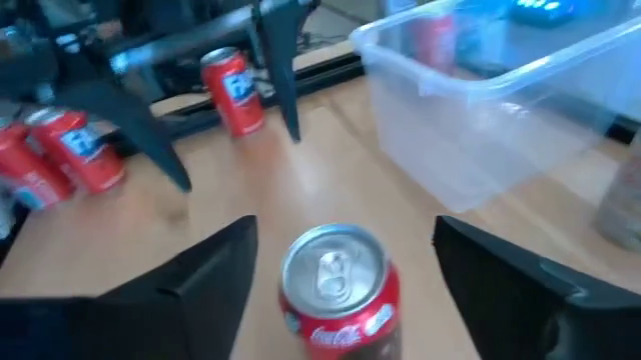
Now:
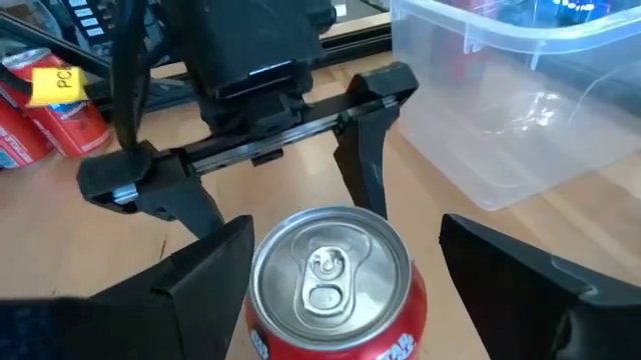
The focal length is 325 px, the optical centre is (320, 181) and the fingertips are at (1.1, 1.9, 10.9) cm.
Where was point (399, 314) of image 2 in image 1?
[380, 291]
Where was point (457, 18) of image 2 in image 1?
[413, 70]
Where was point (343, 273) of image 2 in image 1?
[344, 269]
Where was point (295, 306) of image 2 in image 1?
[313, 292]
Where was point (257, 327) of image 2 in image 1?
[290, 309]
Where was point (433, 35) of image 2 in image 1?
[397, 78]
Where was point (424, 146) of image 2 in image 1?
[401, 161]
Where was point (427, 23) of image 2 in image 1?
[391, 70]
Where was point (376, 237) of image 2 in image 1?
[363, 243]
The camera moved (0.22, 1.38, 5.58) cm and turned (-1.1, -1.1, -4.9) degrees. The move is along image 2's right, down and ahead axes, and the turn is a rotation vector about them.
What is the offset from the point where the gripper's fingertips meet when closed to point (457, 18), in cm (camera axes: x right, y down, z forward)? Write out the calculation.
Same point in image 1: (413, 70)
Lens distortion: small
Corrected for the turn = (413, 70) rotated by (1.1, 1.1, 4.9) degrees = (430, 71)
Parallax in y = 71 - 18 = 53 px
Pixels from centre = 71 - 181 = -110 px
Depth = (focal length * move down - pixels from centre * move ahead) / parallax = (325 * 1.38 - (-110) * 5.58) / 53 = (448.5 - (-613.8)) / 53 = 1062.3 / 53 = 20.0 cm
Right of the camera = (x - centre x) * depth / focal length = (457 - 320) * 20.0 / 325 = 8.4 cm
Down from the camera = (y - centre y) * depth / focal length = (18 - 181) * 20.0 / 325 = -10.0 cm
From the fingertips = (right, down, depth) - fingertips = (8.4, -10.0, 20.0) - (1.1, 1.9, 10.9) = (7.3, -11.9, 9.1) cm
Between the fingers? no
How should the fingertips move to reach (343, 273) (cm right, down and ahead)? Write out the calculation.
Same point in image 1: (344, 269)
Lens distortion: small
Corrected for the turn = (344, 269) rotated by (1.1, 1.1, 4.9) degrees = (343, 264)
Parallax in y = 264 - 273 = -9 px, too small to triangulate
Depth by eye ~ 9.6 cm
Right of the camera = (x - centre x) * depth / focal length = (343 - 320) * 9.6 / 325 = 0.7 cm
Down from the camera = (y - centre y) * depth / focal length = (273 - 181) * 9.6 / 325 = 2.7 cm
From the fingertips = (right, down, depth) - fingertips = (0.7, 2.7, 9.6) - (1.1, 1.9, 10.9) = (-0.4, 0.8, -1.3) cm
Between the fingers? yes
